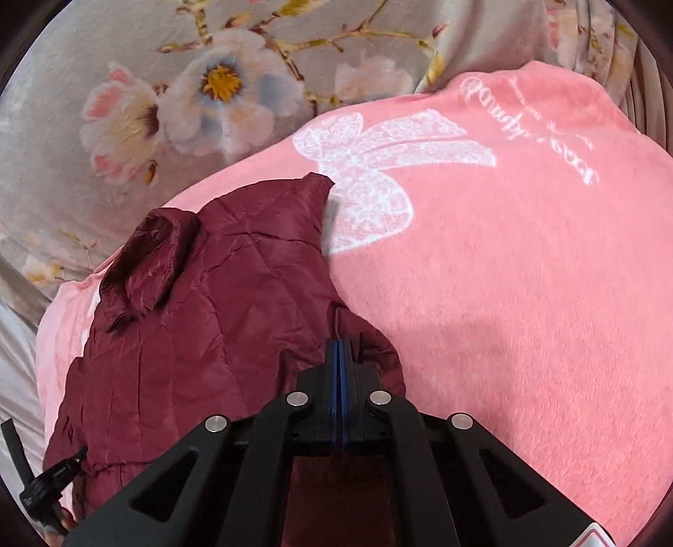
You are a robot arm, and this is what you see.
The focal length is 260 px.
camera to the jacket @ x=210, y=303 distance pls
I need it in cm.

18 cm

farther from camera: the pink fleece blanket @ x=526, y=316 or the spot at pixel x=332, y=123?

the spot at pixel x=332, y=123

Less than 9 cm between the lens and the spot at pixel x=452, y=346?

no

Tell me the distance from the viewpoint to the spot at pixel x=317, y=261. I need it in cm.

16 cm

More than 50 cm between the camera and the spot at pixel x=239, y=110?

no

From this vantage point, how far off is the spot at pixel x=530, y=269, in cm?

13 cm

